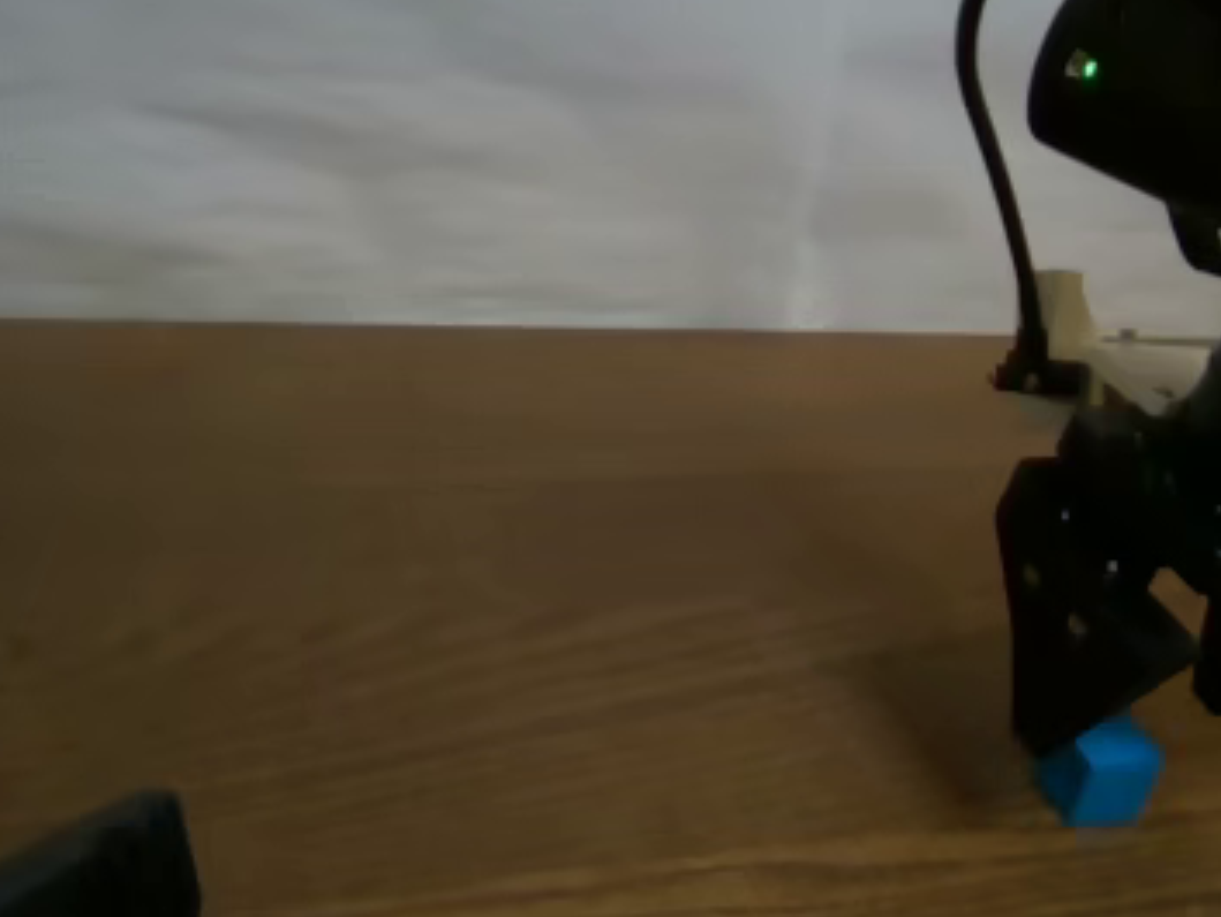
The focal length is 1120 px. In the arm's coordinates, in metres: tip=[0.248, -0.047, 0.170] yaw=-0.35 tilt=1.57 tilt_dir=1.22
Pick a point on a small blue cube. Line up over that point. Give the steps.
Small blue cube: pixel (1094, 776)
Going straight down, the gripper lands: below the picture
Offset right in the picture ≈ 0.127 m
Offset up in the picture ≈ 0.204 m
Picture right, in the arm's axes = (cos(yaw), sin(yaw)) = (cos(-0.35), sin(-0.35)) = (0.939, -0.343)
Picture up, in the arm's axes = (-sin(yaw), cos(yaw)) = (0.343, 0.939)
Move = offset right · picture right + offset up · picture up = 0.127 · (0.939, -0.343) + 0.204 · (0.343, 0.939) = (0.189, 0.148) m
Target = tip + move = (0.248, -0.047) + (0.189, 0.148) = (0.437, 0.101) m
Distance to move = √(0.189² + 0.148²) = 0.240 m
Lined up to begin with (within 0.02 m)? 0.240 ≥ 0.02, so no
